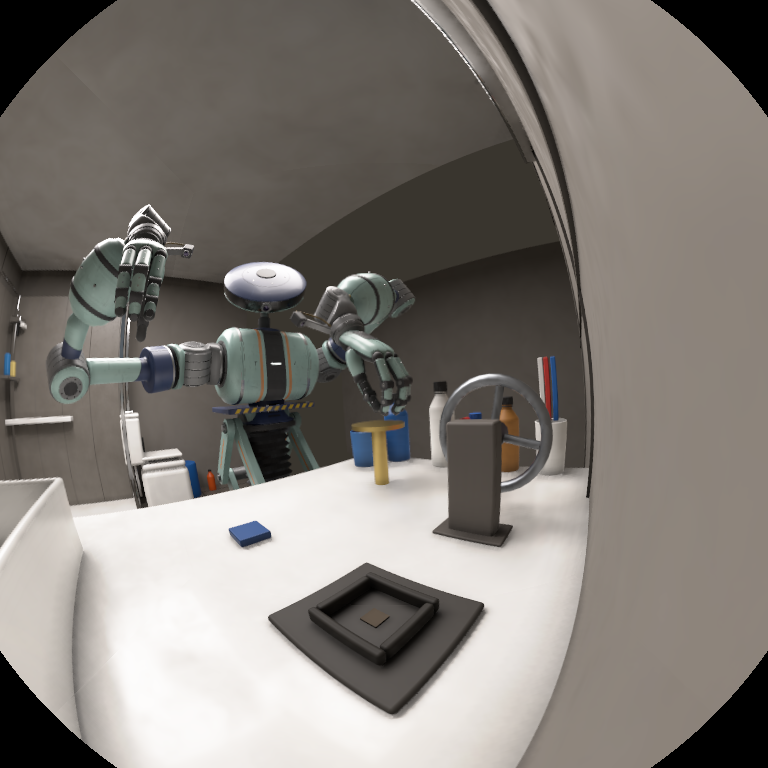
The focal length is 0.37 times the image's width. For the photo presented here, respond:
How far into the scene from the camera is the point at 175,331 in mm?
2681

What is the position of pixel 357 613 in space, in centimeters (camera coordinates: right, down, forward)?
(-2.1, 17.9, 16.9)

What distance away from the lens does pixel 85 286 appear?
233mm

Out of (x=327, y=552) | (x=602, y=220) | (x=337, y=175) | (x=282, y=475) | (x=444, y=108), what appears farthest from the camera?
(x=337, y=175)

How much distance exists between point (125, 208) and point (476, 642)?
2825 millimetres

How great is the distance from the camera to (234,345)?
644 millimetres

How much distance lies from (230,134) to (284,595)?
2.004m

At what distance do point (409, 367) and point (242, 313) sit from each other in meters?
2.431

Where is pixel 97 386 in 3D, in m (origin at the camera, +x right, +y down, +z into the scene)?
(-2.864, 0.025, 1.773)

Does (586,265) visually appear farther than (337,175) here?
No

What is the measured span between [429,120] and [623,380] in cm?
185.0

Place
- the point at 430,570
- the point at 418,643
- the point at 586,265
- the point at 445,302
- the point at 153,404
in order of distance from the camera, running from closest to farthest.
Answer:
the point at 418,643
the point at 586,265
the point at 430,570
the point at 153,404
the point at 445,302

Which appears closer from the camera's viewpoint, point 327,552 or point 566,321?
point 327,552

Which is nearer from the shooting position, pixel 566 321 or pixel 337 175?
pixel 337 175

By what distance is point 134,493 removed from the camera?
1232 millimetres

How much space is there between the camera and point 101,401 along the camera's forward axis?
180.2 centimetres

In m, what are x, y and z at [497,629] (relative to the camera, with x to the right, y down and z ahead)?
(0.083, 0.180, 0.139)

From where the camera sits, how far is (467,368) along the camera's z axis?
3351mm

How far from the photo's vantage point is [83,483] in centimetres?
151.8

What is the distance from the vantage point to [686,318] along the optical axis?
2.4 centimetres

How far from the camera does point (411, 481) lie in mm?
520

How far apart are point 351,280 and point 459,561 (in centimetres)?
53.4

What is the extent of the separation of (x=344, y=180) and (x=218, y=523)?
7.082 ft
